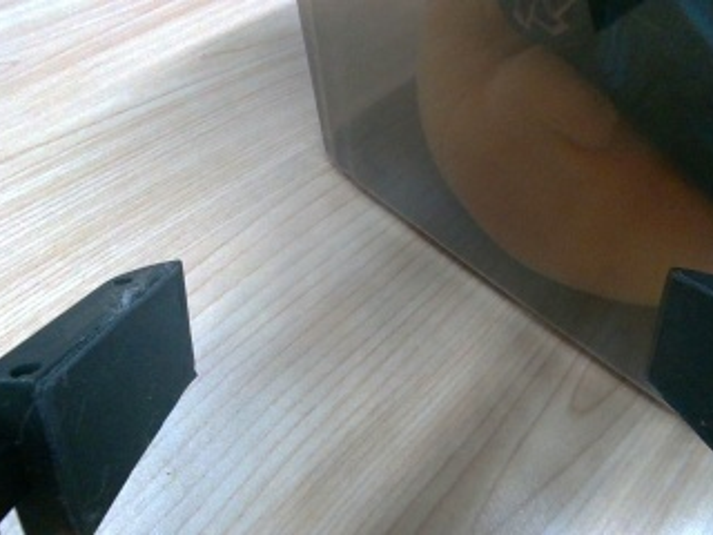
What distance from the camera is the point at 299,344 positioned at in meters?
0.16

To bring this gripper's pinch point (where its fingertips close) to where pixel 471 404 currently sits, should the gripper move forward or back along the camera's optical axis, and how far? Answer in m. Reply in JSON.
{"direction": "forward", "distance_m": 0.037}

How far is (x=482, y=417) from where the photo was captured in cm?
14.7

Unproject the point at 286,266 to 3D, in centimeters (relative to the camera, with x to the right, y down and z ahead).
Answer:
(-2.5, 0.0, 17.5)

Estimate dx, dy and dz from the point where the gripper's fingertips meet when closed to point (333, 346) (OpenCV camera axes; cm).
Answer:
(-2.2, 1.9, 4.7)

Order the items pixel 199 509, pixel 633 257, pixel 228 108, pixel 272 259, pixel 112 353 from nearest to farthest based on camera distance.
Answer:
pixel 112 353 → pixel 633 257 → pixel 199 509 → pixel 272 259 → pixel 228 108

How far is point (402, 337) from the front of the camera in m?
0.16

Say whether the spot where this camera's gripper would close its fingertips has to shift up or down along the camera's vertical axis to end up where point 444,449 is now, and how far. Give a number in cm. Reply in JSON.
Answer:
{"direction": "down", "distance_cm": 4.7}

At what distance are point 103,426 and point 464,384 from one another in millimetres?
110

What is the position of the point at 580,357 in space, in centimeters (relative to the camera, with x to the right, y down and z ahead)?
(7.5, 3.0, 15.8)

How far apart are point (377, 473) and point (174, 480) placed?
0.06 metres

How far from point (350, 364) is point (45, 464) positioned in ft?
0.34

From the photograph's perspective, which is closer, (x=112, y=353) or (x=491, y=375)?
(x=112, y=353)

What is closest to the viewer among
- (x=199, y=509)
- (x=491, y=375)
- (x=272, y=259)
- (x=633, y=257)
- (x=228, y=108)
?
(x=633, y=257)

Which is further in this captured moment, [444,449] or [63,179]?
[63,179]

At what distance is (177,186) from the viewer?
194mm

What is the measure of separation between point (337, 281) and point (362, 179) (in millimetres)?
43

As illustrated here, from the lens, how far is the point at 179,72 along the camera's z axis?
0.760 ft

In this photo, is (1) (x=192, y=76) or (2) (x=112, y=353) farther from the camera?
(1) (x=192, y=76)

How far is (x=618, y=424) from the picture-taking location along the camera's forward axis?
0.15 m

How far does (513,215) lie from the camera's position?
13.3cm

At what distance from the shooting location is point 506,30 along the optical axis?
106 mm

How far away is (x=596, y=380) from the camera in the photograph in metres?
0.15

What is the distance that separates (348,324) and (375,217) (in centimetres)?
4.6

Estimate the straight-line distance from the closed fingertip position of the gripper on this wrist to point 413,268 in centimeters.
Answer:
6.4

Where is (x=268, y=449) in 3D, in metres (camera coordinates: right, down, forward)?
(-0.026, 0.053, 0.141)

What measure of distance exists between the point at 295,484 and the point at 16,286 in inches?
4.65
